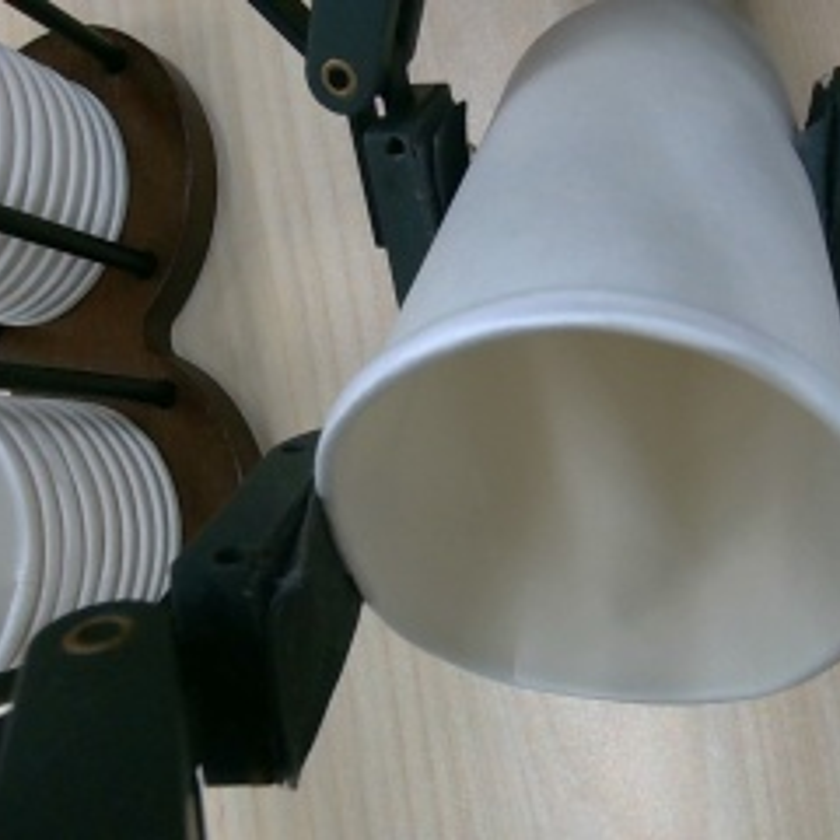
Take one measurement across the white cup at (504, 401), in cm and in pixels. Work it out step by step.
Real size ~ 4.7 cm
Endpoints: (320, 457), (833, 303)
Apparent size = sqrt((833 - 320)**2 + (457 - 303)**2) = 536 px
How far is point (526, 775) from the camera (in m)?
0.172
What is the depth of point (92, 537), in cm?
17.2
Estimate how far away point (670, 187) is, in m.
0.065
